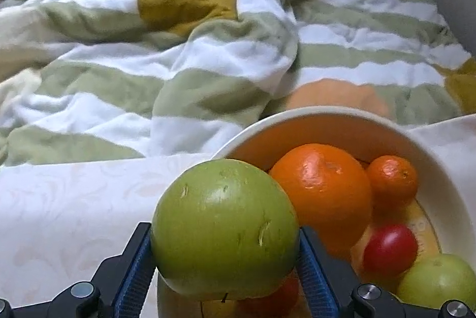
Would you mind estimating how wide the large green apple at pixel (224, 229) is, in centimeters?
5.0cm
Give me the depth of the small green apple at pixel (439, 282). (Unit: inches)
4.8in
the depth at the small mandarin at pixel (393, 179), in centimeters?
16.2cm
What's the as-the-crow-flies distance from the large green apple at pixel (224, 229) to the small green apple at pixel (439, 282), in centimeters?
12.0cm
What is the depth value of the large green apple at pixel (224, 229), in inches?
3.6in
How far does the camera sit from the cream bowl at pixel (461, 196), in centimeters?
16.4cm
